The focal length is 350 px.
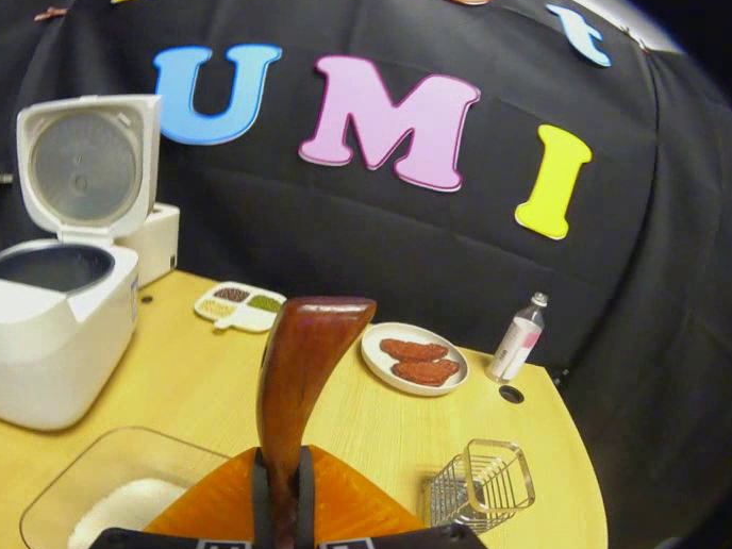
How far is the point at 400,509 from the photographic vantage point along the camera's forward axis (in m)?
0.08

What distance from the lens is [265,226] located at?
2.463 ft

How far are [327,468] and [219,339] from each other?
45.9 cm

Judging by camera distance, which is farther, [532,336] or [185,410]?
[532,336]

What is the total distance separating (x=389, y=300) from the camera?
81.8cm

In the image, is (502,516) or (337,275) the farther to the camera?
(337,275)

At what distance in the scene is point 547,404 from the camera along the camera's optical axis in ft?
1.78

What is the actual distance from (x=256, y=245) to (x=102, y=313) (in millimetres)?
505

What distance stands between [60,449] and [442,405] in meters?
0.52

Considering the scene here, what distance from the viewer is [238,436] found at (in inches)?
12.83

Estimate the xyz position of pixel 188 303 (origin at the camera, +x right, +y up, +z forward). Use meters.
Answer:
(-0.338, -0.062, 0.588)

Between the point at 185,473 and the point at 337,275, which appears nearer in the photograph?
the point at 185,473

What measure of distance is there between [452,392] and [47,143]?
778 millimetres

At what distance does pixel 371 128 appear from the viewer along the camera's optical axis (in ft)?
2.26

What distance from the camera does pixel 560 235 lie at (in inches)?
30.66

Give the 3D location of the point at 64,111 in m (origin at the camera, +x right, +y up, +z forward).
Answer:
(-0.378, 0.273, 0.268)

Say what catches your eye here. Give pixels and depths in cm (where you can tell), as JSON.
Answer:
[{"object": "glass rice dish", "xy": [99, 482]}, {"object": "wire chopstick holder", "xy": [482, 487]}, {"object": "table", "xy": [195, 376], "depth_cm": 40.3}, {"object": "wooden spoon", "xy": [301, 376], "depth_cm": 9.5}]

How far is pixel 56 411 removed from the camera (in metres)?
0.20
